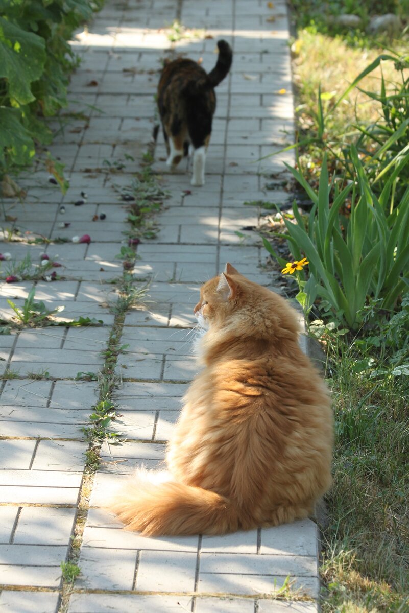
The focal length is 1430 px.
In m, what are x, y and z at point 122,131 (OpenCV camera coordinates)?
(-0.77, -1.63, 13.37)

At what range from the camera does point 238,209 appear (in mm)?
11117

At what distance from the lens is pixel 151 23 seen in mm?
17922

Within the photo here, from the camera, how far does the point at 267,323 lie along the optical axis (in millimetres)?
6020

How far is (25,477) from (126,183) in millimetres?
5885

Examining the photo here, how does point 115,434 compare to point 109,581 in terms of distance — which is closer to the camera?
point 109,581

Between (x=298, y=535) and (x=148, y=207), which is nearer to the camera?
(x=298, y=535)

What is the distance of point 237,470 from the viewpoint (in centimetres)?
535

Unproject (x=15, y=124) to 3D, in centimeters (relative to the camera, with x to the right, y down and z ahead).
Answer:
(-133, -128, 1007)

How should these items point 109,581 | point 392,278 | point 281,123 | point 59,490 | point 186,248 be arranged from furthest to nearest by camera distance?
point 281,123 → point 186,248 → point 392,278 → point 59,490 → point 109,581

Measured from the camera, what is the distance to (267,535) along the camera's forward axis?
5.48 m

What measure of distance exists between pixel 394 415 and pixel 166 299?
2.44 m

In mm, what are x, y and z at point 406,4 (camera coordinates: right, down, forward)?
(2475, -3697, 17562)

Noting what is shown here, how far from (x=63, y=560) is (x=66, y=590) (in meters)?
0.27

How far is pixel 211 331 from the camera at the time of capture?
20.9 feet

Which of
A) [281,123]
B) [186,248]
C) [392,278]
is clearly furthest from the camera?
[281,123]

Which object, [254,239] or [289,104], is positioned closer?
[254,239]

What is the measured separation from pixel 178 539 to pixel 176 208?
5.96 meters

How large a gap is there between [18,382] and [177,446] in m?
1.73

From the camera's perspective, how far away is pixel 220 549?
534 centimetres

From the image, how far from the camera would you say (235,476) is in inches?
211

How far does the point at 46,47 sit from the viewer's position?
11.6 m

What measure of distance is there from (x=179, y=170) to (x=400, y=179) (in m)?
2.61
